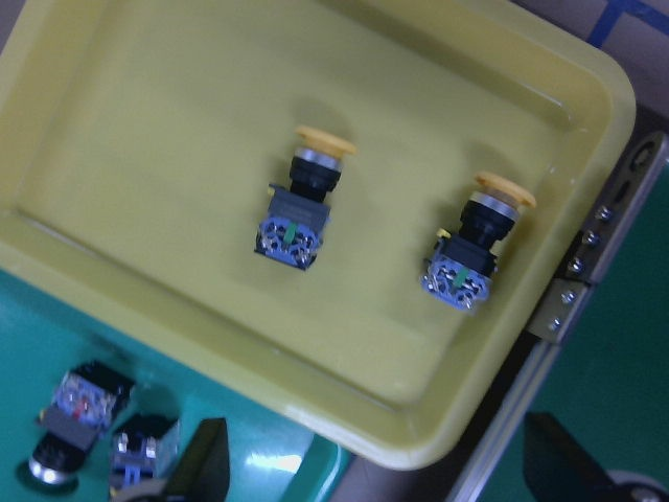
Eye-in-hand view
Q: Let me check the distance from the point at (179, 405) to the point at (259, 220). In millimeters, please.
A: About 129 millimeters.
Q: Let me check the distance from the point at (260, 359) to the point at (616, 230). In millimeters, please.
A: About 204 millimeters.
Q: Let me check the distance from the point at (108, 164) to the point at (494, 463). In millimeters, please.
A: About 277 millimeters.
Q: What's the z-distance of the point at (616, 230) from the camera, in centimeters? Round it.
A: The camera is 23 centimeters from the point at (616, 230).
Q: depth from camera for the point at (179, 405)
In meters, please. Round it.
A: I'd say 0.31 meters.
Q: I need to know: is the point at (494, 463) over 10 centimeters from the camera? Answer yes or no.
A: yes
